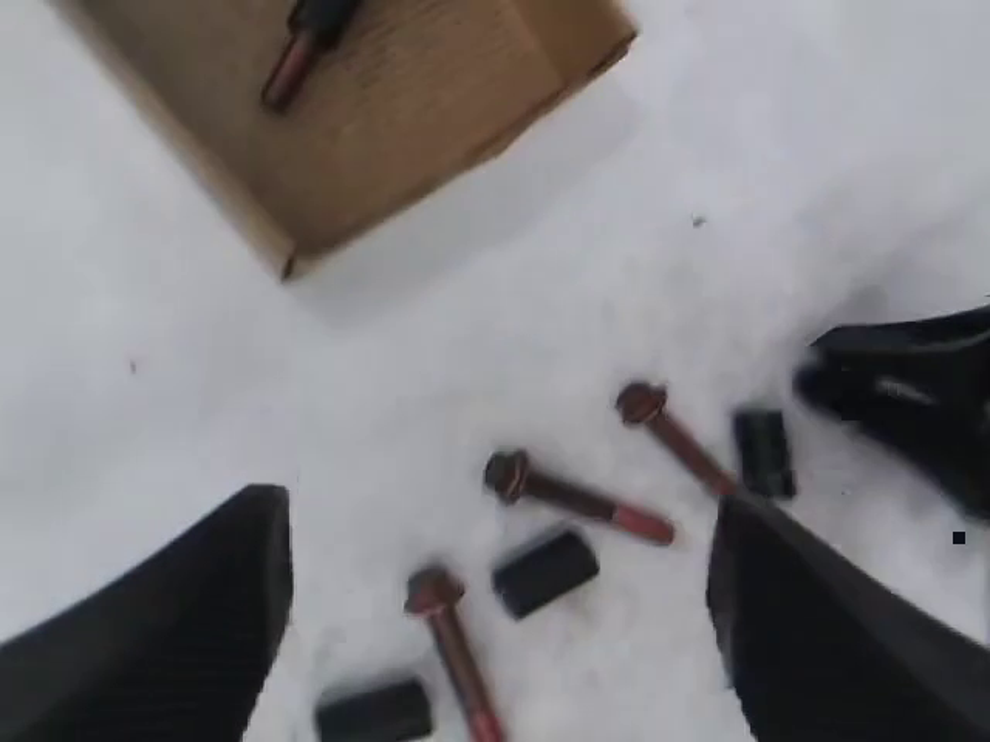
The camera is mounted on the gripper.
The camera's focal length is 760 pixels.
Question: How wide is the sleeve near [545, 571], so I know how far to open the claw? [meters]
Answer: 0.019 m, roughly.

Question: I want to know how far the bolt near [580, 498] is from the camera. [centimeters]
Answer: It's about 26.2 cm away.

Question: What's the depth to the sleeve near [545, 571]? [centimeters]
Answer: The sleeve near [545, 571] sits about 24.8 cm away.

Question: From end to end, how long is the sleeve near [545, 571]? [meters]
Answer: Approximately 0.035 m.

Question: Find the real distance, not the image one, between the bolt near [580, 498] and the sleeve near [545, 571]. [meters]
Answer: Approximately 0.028 m.

